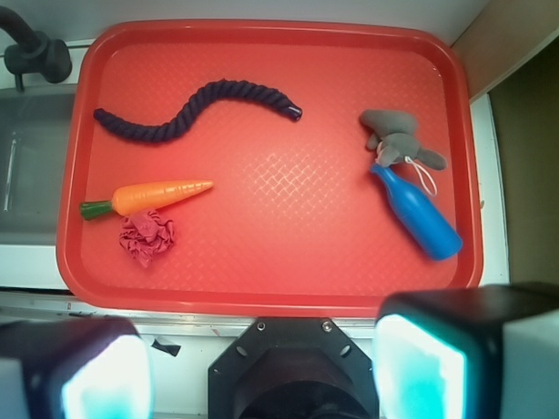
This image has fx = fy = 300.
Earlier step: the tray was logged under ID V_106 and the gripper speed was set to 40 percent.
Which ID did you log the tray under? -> V_106
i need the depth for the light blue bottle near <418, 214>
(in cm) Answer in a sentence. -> The depth of the light blue bottle near <418, 214> is 28.4 cm.
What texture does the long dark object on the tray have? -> It has a twisted, ridged texture like a rope.
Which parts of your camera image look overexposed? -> The glowing areas at the bottom corners.
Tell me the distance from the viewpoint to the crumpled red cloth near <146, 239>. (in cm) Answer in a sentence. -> From the viewpoint of this photo, the crumpled red cloth near <146, 239> is 25.5 cm away.
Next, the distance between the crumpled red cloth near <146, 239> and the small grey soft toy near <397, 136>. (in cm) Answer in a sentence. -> As the crow flies, the crumpled red cloth near <146, 239> to the small grey soft toy near <397, 136> is 24.8 cm.
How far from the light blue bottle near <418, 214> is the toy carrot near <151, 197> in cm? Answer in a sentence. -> The 3D distance between the toy carrot near <151, 197> and the light blue bottle near <418, 214> comes to 24.8 cm.
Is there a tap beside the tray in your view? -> Yes, at the upper left.
